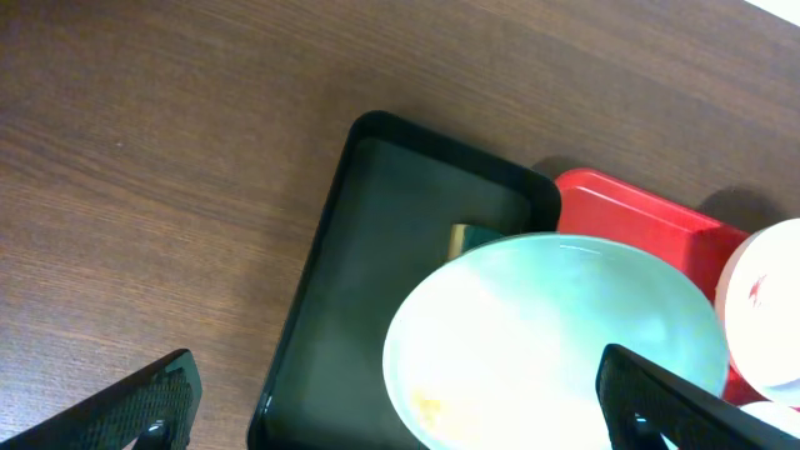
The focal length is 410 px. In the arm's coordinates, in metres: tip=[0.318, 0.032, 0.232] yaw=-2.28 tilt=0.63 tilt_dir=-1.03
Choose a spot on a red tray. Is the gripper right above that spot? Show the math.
Red tray: pixel (613, 211)
Spot straight below the gripper: (333, 307)
Error right in the image ≈ 0.271 m
Error up in the image ≈ 0.091 m
Image right, in the arm's axes = (cos(yaw), sin(yaw)) = (cos(-2.28), sin(-2.28)) = (-0.651, -0.759)
Image up, in the arm's axes = (-sin(yaw), cos(yaw)) = (0.759, -0.651)
Move = error right × image right + error up × image up = 0.271 × (-0.651, -0.759) + 0.091 × (0.759, -0.651) = (-0.107, -0.265) m
Target = tip + move = (0.318, 0.032) + (-0.107, -0.265) = (0.211, -0.233) m
Length of the move = √((-0.107)² + (-0.265)²) = 0.286 m
Lined up (within 0.02 m)? 0.286 ≥ 0.02, so no
